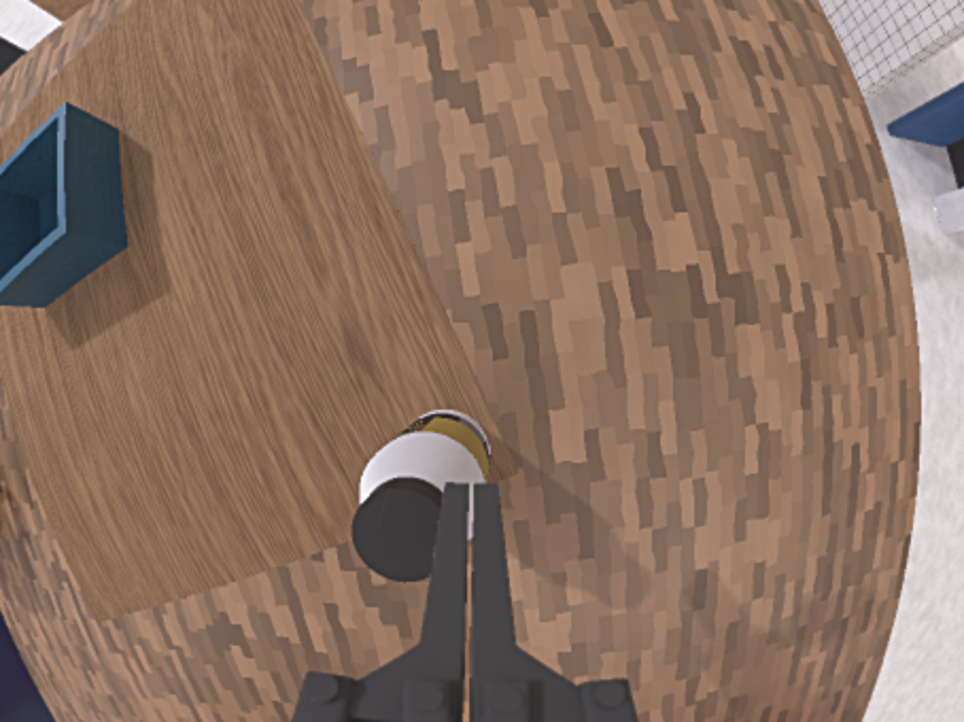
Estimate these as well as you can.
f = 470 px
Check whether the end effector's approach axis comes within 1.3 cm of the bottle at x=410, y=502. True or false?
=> false
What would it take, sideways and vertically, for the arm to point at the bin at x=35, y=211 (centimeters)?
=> left: 35.9 / up: 7.4
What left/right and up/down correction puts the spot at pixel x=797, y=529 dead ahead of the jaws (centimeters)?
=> right: 20.6 / down: 11.9
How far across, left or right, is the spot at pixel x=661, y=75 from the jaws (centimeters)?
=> right: 11.1
